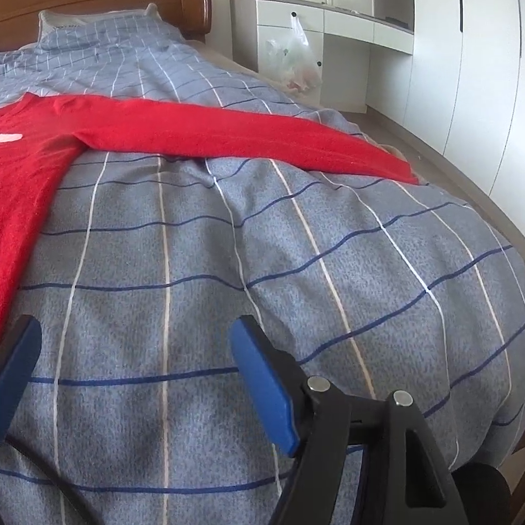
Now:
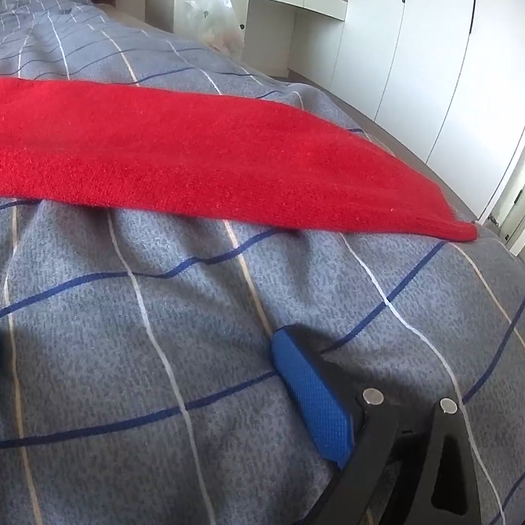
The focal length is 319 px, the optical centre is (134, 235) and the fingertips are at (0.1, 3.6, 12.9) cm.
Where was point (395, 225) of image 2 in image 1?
[354, 169]
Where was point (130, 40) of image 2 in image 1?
[218, 79]
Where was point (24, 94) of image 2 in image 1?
[155, 109]
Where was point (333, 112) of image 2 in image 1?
[342, 125]
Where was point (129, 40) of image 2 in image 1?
[217, 79]
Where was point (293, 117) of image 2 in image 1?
[309, 125]
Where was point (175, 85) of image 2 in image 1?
[246, 108]
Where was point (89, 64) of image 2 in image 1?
[193, 95]
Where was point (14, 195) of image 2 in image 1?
[159, 155]
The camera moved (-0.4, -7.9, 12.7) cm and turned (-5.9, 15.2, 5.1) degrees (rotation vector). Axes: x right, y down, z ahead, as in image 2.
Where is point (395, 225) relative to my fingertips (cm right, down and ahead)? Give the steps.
In image 1: (354, 169)
Lens distortion: large, but it has little effect on this depth
Without the rotation = (354, 169) rotated by (5.9, -15.2, -5.1) degrees = (243, 131)
Disparity in x = 243 − 395 = -152 px
Pixels from centre = 243 − 134 = 109 px
Depth = (focal length × move right − pixels from centre × move ahead) ÷ disparity = (319 × (-0.4) − 109 × 12.7) ÷ (-152) = (-127.6 − 1384.3) ÷ (-152) = -1511.9 ÷ (-152) = 9.9 cm
Right of the camera ≈ 10.8 cm
Down from the camera ≈ -0.4 cm
From the fingertips = (right, down, depth) − fingertips = (10.8, -0.4, 9.9) − (0.1, 3.6, 12.9) = (10.7, -4.0, -3.0) cm
Would the fingertips close on that exact spot? no
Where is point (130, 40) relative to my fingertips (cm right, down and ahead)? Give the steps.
In image 1: (218, 79)
Lens distortion: too large to triangulate
Depth ≈ 26.1 cm
Right of the camera ≈ -0.4 cm
Down from the camera ≈ -18.5 cm
From the fingertips = (right, down, depth) − fingertips = (-0.4, -18.5, 26.1) − (0.1, 3.6, 12.9) = (-0.5, -22.1, 13.2) cm
Would the fingertips close on that exact spot? no
